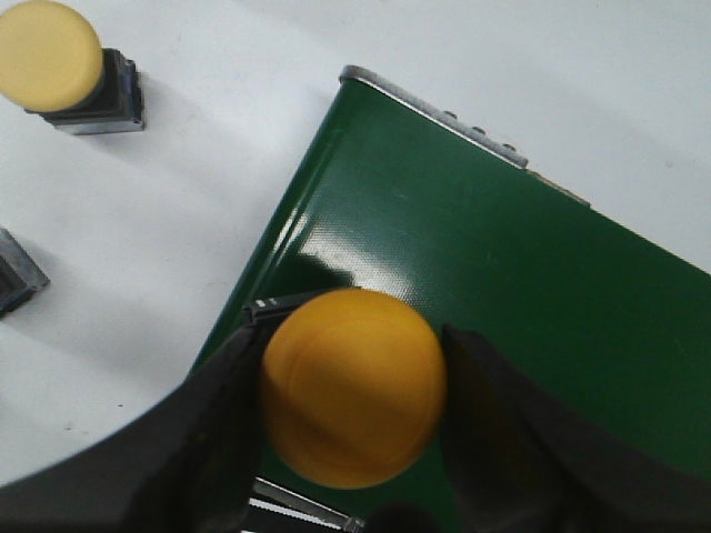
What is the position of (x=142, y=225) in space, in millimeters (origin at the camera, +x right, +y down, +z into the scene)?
(-103, -8, 263)

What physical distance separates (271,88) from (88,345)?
0.499 feet

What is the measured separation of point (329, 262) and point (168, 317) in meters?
0.104

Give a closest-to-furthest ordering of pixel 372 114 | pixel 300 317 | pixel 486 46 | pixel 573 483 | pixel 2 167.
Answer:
pixel 573 483 → pixel 300 317 → pixel 372 114 → pixel 2 167 → pixel 486 46

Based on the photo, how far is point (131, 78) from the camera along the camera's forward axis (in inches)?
9.53

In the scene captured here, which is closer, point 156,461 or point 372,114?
point 156,461

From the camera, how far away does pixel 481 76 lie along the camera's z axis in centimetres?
28.7

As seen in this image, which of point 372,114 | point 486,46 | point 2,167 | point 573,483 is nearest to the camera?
point 573,483

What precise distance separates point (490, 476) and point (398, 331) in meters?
0.031

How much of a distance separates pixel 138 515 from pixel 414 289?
0.162m

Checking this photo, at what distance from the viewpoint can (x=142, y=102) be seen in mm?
262

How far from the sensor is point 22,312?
0.841 ft

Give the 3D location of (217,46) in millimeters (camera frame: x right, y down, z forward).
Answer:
(-68, -96, 268)

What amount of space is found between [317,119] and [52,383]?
17.9 cm

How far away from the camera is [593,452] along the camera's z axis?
0.239 feet

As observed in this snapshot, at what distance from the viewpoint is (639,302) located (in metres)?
0.225

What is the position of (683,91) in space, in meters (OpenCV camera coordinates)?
(0.181, -0.083, 0.304)

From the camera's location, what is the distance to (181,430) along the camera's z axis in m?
0.077

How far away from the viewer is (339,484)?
105 millimetres

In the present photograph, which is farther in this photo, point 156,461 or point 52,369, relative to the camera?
point 52,369

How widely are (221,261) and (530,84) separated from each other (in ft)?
0.608

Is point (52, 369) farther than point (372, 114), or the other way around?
point (52, 369)

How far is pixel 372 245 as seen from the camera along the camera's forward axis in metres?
0.209
